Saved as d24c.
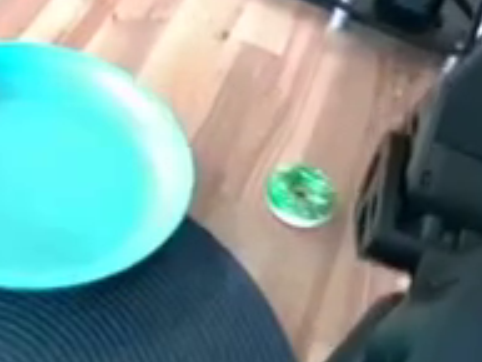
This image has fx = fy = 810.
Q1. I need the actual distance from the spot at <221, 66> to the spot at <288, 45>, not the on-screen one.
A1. About 0.074 m

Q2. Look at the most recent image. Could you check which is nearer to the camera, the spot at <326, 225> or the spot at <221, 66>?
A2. The spot at <326, 225>

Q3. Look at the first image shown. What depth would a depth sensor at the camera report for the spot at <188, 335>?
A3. About 0.474 m

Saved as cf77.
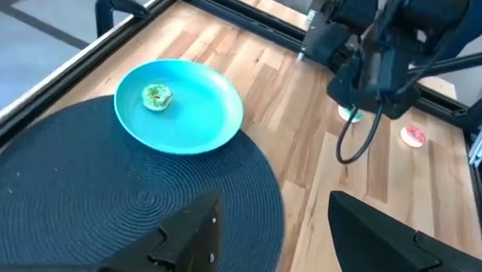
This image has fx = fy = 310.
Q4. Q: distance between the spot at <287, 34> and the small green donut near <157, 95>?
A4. About 0.393 m

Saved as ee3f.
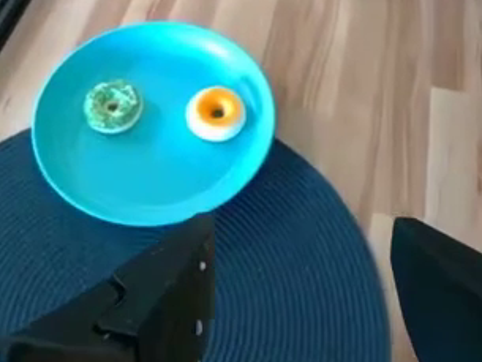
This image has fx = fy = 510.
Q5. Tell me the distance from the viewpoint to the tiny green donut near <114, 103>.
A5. About 0.448 m

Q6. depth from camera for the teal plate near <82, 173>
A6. About 0.438 m

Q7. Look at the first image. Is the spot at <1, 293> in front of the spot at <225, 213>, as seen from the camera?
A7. Yes

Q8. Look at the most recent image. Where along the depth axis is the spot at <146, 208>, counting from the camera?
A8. About 0.423 m

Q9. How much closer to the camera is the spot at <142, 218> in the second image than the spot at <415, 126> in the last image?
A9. 0.069 m

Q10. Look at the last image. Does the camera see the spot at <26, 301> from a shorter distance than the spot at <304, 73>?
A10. Yes

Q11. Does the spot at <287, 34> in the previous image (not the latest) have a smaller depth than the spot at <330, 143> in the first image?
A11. No

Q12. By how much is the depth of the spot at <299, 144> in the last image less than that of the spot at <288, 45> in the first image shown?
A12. 0.246 m

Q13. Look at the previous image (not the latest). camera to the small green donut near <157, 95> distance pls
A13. About 0.521 m

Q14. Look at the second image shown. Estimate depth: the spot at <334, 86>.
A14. About 0.484 m

